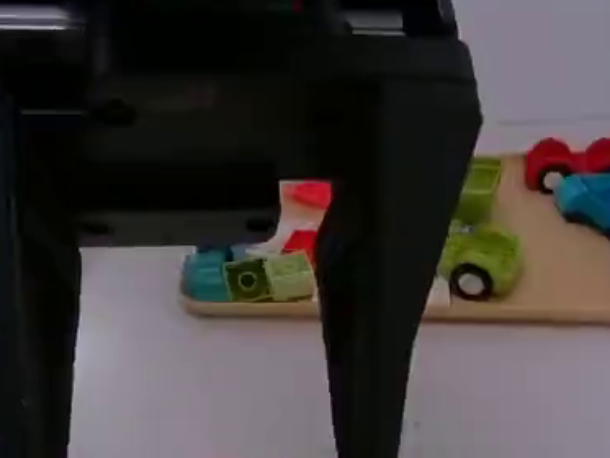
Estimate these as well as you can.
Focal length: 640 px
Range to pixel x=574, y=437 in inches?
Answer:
13.4 inches
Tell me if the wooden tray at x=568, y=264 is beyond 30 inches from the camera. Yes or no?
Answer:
no
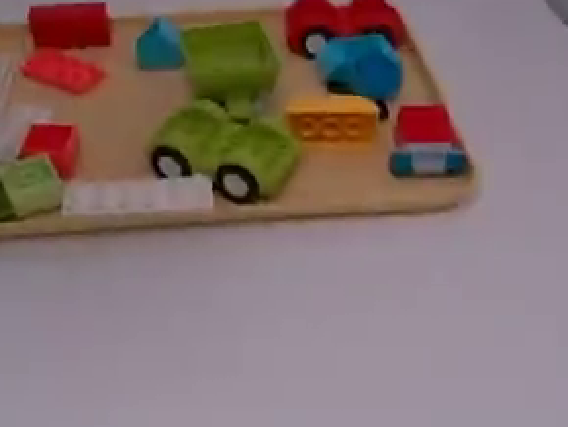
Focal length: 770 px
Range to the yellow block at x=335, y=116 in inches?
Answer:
20.9 inches
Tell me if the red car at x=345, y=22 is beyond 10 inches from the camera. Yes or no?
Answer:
yes
